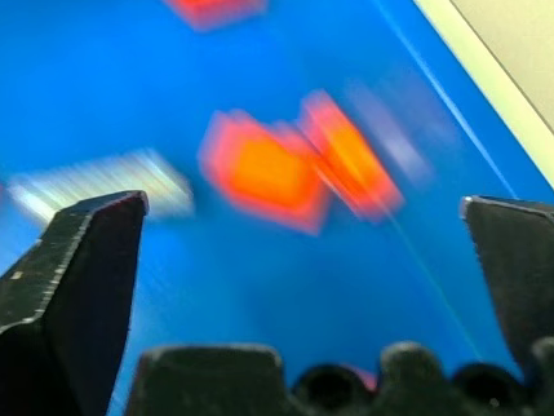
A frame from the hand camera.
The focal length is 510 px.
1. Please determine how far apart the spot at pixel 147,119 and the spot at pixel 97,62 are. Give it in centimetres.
approx 3.3 cm
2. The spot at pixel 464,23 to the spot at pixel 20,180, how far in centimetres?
Somewhere around 17.8 cm.
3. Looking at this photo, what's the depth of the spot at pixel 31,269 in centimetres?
It's roughly 6.5 cm from the lens.
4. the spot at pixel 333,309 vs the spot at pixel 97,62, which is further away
The spot at pixel 97,62 lies farther out.
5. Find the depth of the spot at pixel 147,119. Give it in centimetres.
Roughly 17.7 cm from the viewpoint.
